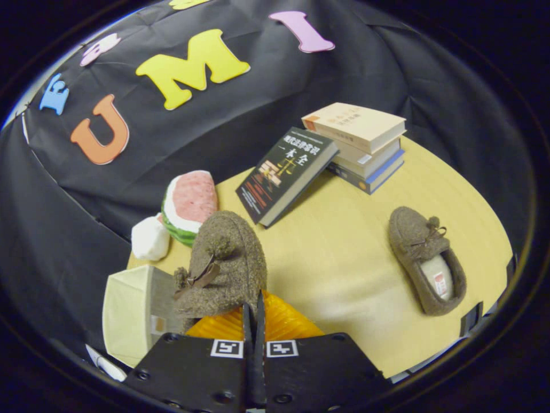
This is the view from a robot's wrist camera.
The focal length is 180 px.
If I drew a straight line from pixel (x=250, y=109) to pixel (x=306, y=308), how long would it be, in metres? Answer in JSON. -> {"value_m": 0.70}
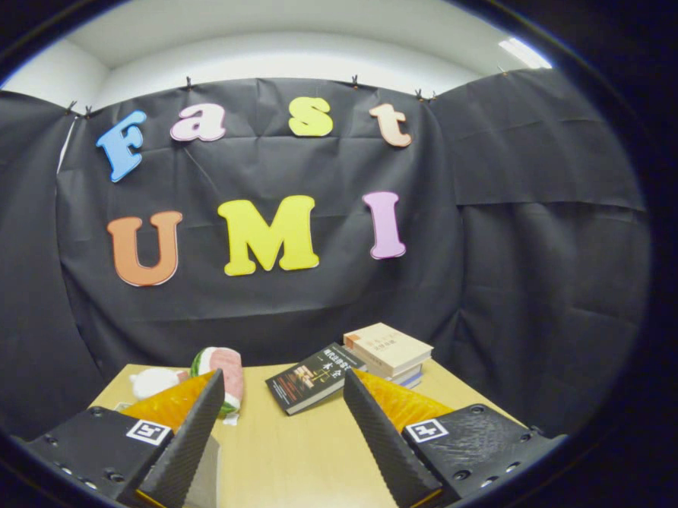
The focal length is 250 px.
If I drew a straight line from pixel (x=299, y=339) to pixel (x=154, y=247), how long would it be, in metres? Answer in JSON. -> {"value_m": 0.69}
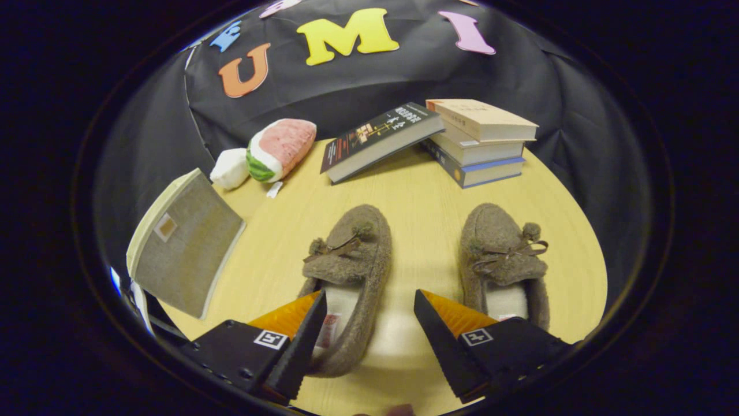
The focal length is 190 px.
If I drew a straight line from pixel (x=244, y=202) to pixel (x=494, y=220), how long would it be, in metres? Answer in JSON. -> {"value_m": 0.55}
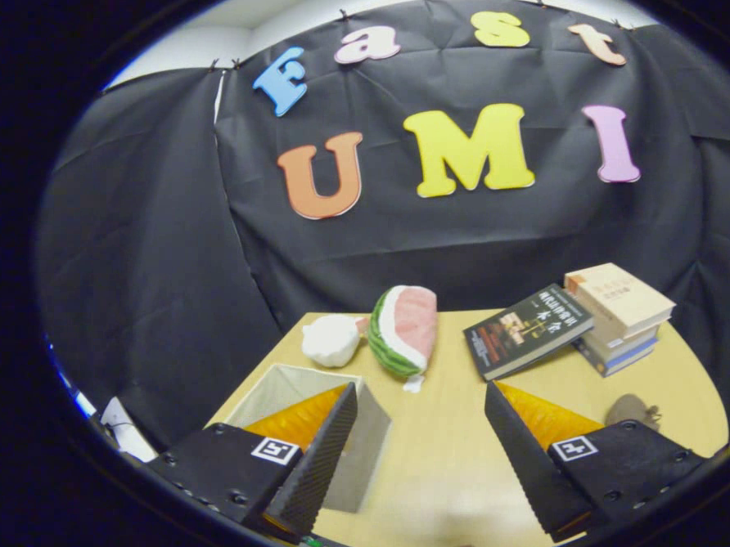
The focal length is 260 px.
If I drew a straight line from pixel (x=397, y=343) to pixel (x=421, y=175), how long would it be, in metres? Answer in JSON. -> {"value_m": 0.55}
